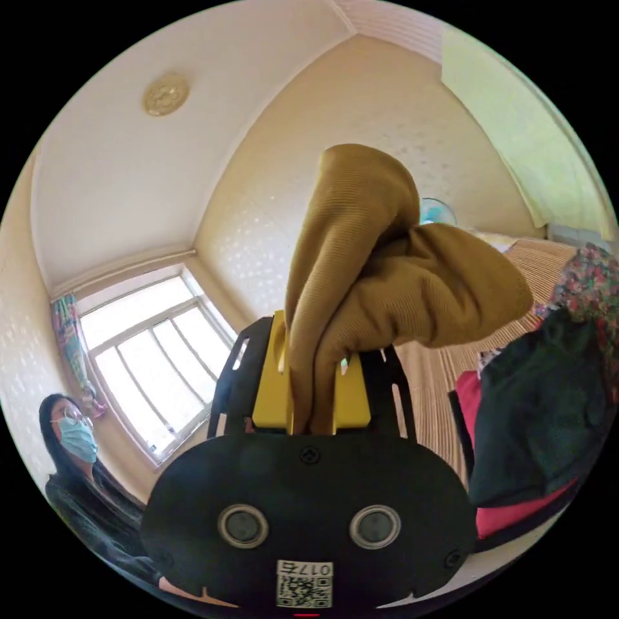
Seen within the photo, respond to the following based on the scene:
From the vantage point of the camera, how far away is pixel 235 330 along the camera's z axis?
2.576 m

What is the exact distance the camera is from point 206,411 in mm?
1883
